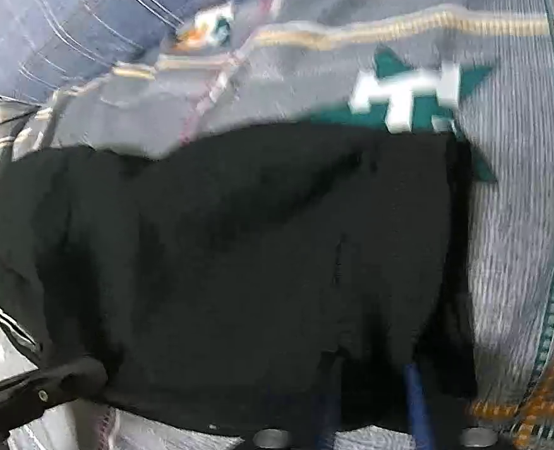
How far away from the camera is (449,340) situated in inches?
4.78

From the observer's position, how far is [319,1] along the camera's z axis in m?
0.262

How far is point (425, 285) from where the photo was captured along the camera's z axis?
0.122m

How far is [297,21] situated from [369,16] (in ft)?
0.172

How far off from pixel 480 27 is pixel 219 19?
253 mm

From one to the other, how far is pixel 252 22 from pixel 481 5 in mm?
190

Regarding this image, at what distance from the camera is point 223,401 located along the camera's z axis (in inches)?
5.88

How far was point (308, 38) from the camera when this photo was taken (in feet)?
0.771

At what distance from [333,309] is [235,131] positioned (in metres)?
0.095

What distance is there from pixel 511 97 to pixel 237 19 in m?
0.262

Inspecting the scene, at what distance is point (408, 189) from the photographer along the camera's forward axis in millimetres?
136

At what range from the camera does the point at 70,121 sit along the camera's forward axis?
0.426m

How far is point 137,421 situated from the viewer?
0.198m

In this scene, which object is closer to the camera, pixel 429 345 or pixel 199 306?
pixel 429 345

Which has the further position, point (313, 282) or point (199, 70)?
point (199, 70)

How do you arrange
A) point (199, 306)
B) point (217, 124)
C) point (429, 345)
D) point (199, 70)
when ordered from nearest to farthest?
point (429, 345) → point (199, 306) → point (217, 124) → point (199, 70)

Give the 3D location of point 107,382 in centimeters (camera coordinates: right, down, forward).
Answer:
(-9.2, 7.6, 17.7)

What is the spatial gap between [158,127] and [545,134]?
0.256 metres

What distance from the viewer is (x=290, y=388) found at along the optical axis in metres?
0.137

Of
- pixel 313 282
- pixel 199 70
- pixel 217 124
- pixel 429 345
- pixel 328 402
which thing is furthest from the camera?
pixel 199 70

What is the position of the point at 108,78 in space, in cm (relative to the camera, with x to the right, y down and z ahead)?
(-22.0, -18.2, 43.2)

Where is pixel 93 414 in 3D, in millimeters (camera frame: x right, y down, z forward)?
(-130, 118, 218)

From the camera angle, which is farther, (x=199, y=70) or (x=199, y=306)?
(x=199, y=70)
